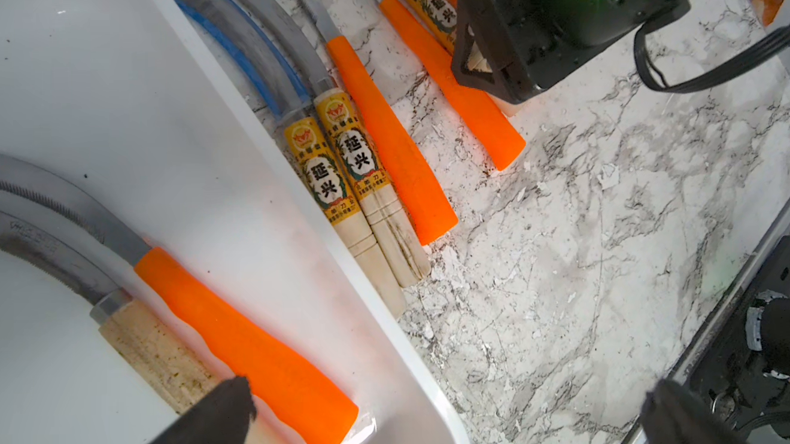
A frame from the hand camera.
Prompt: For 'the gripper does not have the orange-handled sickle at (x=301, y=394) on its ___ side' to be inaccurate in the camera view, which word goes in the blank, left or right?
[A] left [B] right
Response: A

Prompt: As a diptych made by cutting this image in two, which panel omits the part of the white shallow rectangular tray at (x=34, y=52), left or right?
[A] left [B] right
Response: B

